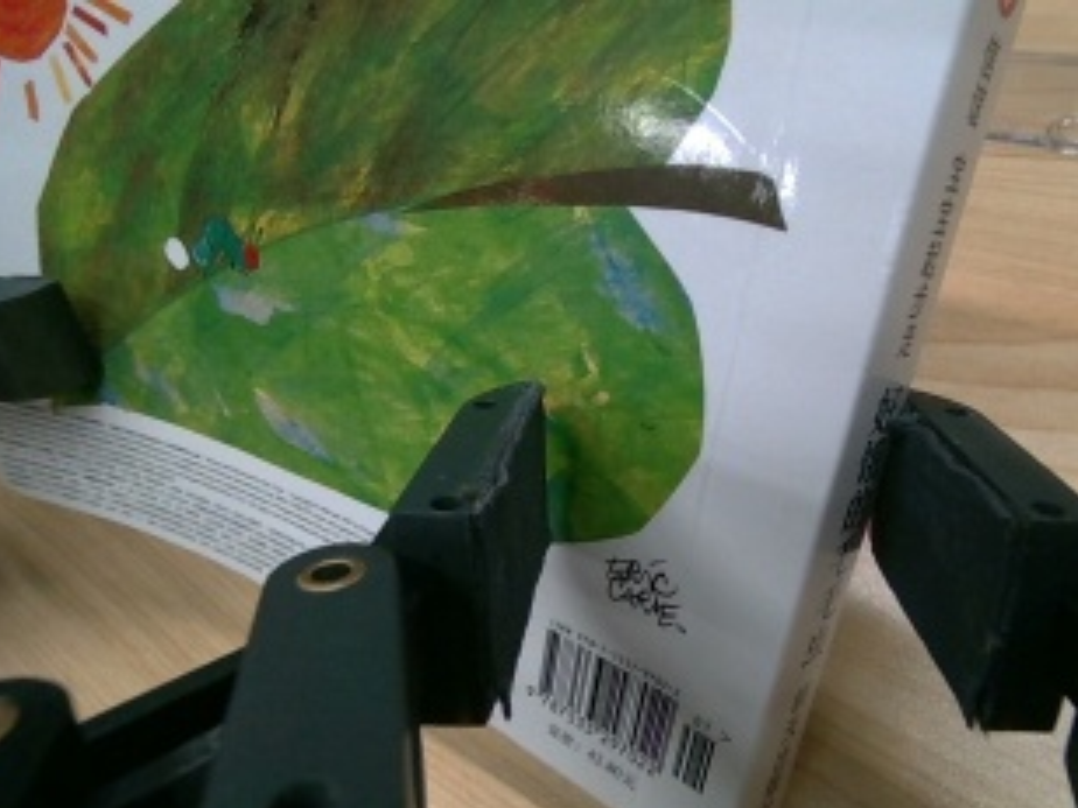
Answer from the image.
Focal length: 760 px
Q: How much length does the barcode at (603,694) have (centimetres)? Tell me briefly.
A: Approximately 2.1 centimetres.
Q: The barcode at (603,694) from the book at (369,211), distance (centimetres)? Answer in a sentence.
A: It comes to 7.3 centimetres.
